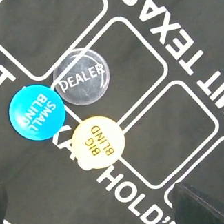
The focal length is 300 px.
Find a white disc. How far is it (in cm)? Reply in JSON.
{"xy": [80, 77], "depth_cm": 26.7}
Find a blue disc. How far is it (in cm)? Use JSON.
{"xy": [36, 112], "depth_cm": 26.9}
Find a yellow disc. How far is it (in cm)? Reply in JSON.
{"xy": [98, 140], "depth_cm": 28.3}
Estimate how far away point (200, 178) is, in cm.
31.0
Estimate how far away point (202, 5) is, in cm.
26.3
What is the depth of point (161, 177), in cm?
30.5
